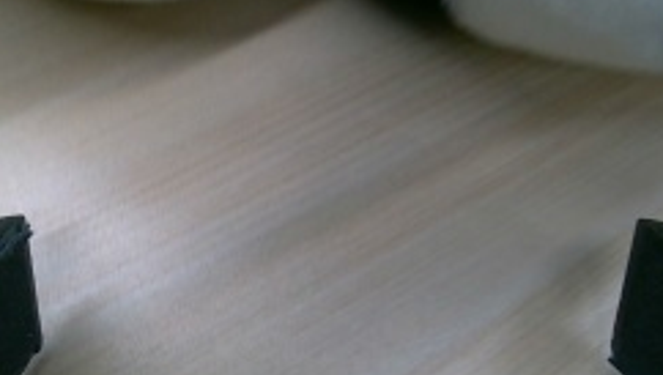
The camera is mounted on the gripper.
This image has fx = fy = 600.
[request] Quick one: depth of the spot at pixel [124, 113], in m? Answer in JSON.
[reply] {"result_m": 0.117}
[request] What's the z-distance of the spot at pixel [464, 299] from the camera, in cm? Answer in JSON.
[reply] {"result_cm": 10.7}
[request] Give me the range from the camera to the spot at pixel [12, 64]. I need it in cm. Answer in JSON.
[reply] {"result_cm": 12.0}
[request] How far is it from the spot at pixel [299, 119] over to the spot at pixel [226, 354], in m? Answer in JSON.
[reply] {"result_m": 0.049}
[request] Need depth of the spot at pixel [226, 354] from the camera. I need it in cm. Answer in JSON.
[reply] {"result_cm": 9.8}
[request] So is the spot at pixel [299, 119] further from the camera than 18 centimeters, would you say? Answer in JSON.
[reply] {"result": false}
